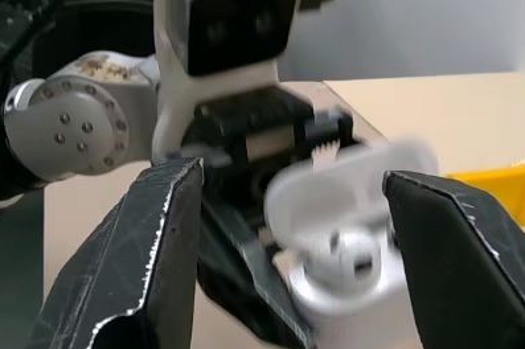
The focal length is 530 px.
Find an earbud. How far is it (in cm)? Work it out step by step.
Pixel: (344, 262)
Edges: (304, 260), (380, 260)
Apparent size = 380 - 304 = 76 px
Real size ~ 1.8 cm
Depth = focal length * real size / apparent size = 530 * 1.8 / 76 = 12.6 cm
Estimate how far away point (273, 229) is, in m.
0.123
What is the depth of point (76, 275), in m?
0.063
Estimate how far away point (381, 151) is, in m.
0.132
